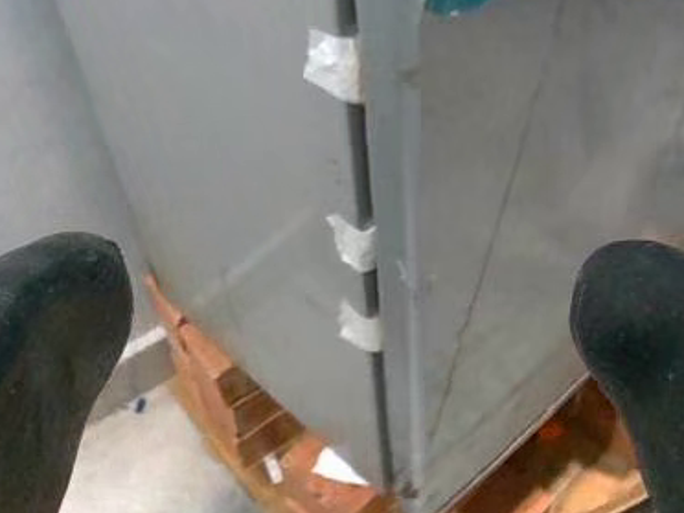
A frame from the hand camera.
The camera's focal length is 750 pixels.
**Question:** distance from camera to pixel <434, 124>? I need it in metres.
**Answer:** 0.376 metres

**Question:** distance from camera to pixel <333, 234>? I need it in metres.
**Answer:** 0.466 metres

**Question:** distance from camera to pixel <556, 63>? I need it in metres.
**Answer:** 0.431 metres

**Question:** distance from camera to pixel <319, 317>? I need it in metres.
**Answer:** 0.553 metres

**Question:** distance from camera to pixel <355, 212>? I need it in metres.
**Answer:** 0.432 metres

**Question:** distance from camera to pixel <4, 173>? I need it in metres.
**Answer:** 0.770 metres

